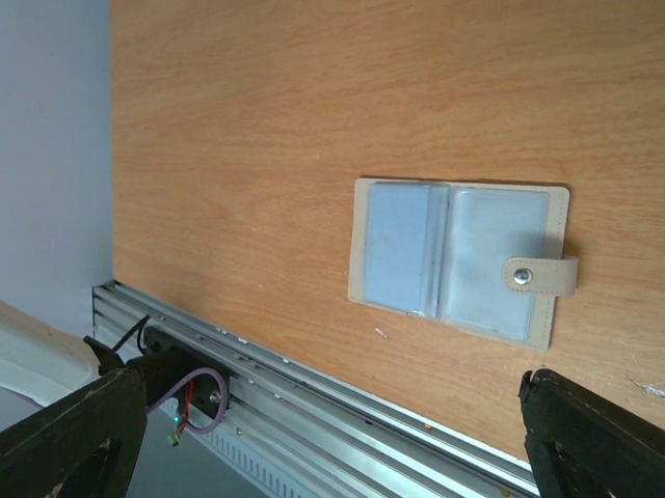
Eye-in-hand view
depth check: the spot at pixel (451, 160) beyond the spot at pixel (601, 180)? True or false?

true

